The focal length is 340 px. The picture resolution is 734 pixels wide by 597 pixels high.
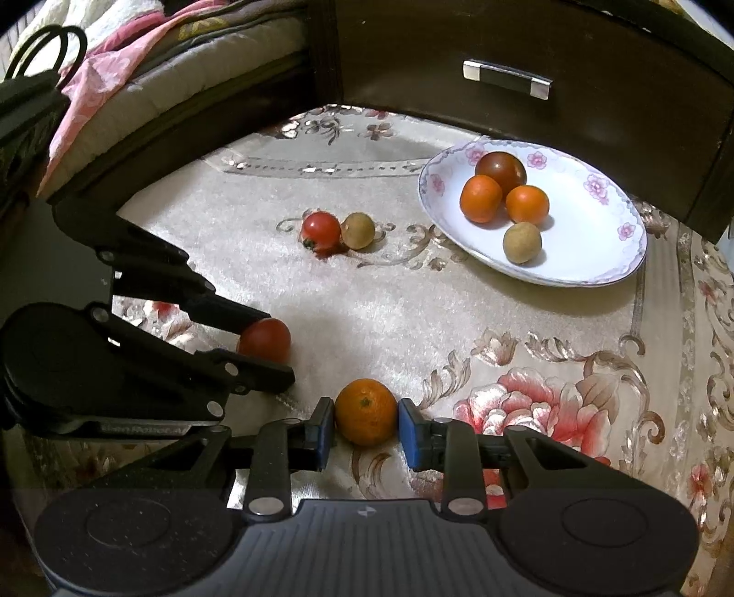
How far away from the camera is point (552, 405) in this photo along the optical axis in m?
0.161

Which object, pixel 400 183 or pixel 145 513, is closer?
pixel 145 513

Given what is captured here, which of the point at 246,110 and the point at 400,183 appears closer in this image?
the point at 400,183

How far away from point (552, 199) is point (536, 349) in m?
0.150

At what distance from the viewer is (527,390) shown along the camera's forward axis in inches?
6.65

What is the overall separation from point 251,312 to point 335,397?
66 mm

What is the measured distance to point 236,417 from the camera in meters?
0.176

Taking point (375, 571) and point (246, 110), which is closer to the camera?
point (375, 571)

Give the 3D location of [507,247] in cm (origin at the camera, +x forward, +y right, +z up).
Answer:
(20.5, 9.0, 5.0)

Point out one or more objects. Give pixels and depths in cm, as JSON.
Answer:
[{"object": "small orange citrus", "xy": [365, 411], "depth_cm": 13.2}]

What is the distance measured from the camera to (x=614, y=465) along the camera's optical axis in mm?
134

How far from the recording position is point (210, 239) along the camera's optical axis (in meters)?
0.263

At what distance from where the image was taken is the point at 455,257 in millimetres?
230

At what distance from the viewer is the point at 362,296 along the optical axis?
0.712 feet

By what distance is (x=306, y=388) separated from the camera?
18.4 cm

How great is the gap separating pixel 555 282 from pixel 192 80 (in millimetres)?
404

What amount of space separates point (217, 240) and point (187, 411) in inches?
7.56

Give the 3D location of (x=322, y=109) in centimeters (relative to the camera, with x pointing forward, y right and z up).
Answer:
(39.3, -6.2, 29.1)
